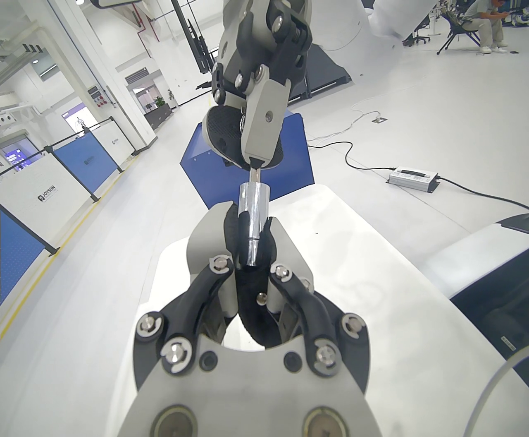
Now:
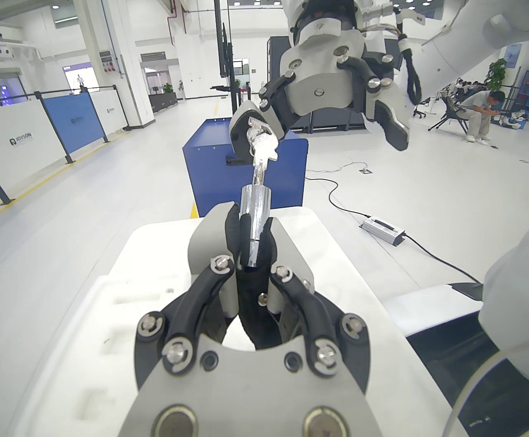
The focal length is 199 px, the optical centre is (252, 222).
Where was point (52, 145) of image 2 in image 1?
[75, 190]
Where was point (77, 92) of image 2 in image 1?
[82, 133]
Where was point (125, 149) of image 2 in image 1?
[139, 173]
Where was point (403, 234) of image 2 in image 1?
[437, 177]
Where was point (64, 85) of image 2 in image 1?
[68, 131]
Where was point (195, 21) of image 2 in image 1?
[164, 26]
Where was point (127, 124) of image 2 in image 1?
[134, 149]
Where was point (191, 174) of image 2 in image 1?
[195, 185]
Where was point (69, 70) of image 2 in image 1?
[68, 116]
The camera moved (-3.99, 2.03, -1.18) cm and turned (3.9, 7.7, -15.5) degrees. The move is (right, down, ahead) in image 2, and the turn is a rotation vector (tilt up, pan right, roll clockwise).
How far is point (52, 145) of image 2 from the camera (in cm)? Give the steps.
In image 1: (75, 190)
Lens distortion: too large to triangulate
Depth ≈ 302.2 cm
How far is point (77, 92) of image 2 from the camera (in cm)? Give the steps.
In image 1: (82, 133)
Lens distortion: too large to triangulate
Depth ≈ 379.4 cm
